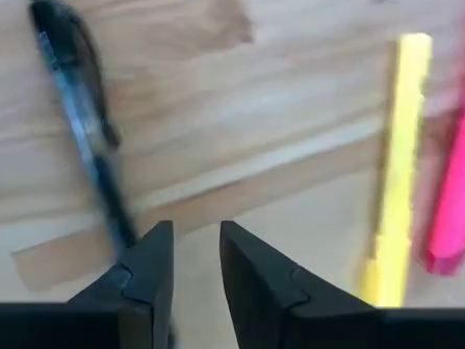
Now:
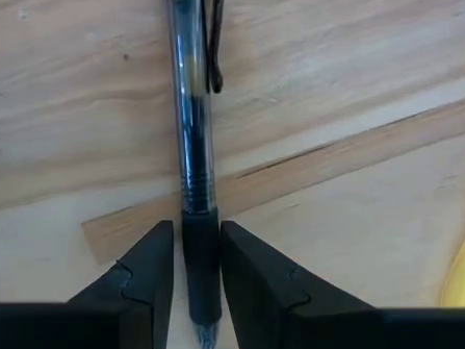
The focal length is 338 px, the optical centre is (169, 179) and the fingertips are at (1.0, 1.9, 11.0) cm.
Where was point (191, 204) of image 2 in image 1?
[114, 237]
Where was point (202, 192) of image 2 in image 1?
[123, 225]
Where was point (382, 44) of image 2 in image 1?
[284, 94]
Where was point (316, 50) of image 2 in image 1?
[227, 98]
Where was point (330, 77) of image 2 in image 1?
[240, 121]
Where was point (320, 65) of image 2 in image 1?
[231, 110]
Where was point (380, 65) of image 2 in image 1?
[283, 111]
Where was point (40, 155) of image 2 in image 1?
out of view
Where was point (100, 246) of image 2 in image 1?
[30, 275]
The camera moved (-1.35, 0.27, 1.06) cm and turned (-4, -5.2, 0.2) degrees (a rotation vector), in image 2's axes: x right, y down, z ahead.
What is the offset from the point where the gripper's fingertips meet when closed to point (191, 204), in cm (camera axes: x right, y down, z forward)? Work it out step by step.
Same point in image 1: (114, 237)
Lens distortion: small
With the camera's turn undone = (114, 237) rotated by (4, 5.2, -0.2) degrees = (146, 213)
Parallax in x = 146 - 191 = -45 px
Pixels from centre = 146 - 169 = -23 px
Depth = (focal length * move right - pixels from centre * move ahead) / parallax = (338 * (-1.35) - (-23) * 1.06) / (-45) = (-456.3 - (-24.38)) / (-45) = -431.92 / (-45) = 9.6 cm
Right of the camera = (x - centre x) * depth / focal length = (191 - 169) * 9.6 / 338 = 0.6 cm
Down from the camera = (y - centre y) * depth / focal length = (204 - 179) * 9.6 / 338 = 0.7 cm
Offset = (right, down, depth) - fingertips = (0.6, 0.7, 9.6) - (1.0, 1.9, 11.0) = (-0.4, -1.2, -1.4) cm
Would closing now pinch that exact spot? maybe
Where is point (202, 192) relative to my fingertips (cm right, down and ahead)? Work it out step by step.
Same point in image 1: (123, 225)
Lens distortion: small
With the camera's turn undone = (123, 225) rotated by (4, 5.2, -0.2) degrees = (154, 201)
Parallax in x = 154 - 202 = -48 px
Pixels from centre = 154 - 169 = -15 px
Depth = (focal length * move right - pixels from centre * move ahead) / parallax = (338 * (-1.35) - (-15) * 1.06) / (-48) = (-456.3 - (-15.9)) / (-48) = -440.4 / (-48) = 9.2 cm
Right of the camera = (x - centre x) * depth / focal length = (202 - 169) * 9.2 / 338 = 0.9 cm
Down from the camera = (y - centre y) * depth / focal length = (192 - 179) * 9.2 / 338 = 0.4 cm
Offset = (right, down, depth) - fingertips = (0.9, 0.4, 9.2) - (1.0, 1.9, 11.0) = (-0.1, -1.5, -1.8) cm
Would closing now pinch that exact spot? no
